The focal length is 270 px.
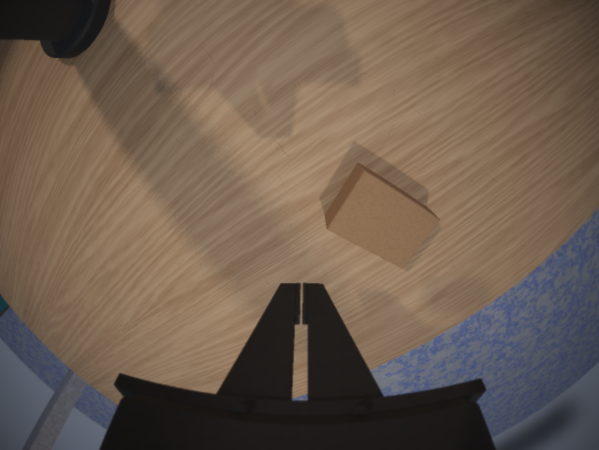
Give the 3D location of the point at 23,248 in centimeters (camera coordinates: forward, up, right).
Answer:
(25.6, -3.7, -42.0)

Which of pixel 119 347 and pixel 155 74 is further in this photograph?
pixel 119 347

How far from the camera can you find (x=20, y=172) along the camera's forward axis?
0.673 ft

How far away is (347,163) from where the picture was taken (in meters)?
0.204

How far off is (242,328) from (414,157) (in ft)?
0.807

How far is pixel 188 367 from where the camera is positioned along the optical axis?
32.8cm

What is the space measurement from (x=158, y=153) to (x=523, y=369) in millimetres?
2614

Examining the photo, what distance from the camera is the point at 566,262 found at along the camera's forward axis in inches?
38.93

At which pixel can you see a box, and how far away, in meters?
[379, 217], 0.192 meters

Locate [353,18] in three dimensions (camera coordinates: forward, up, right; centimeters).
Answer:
(15.6, 15.2, 4.0)

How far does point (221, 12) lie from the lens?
0.154 metres

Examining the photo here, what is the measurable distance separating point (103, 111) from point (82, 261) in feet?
0.614

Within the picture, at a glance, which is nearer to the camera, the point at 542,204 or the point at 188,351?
the point at 542,204

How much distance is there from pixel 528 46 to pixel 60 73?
45.2cm

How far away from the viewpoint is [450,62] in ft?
0.539

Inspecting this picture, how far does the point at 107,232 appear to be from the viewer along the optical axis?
0.237 metres

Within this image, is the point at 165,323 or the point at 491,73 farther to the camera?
the point at 165,323

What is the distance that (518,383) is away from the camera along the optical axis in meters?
1.534
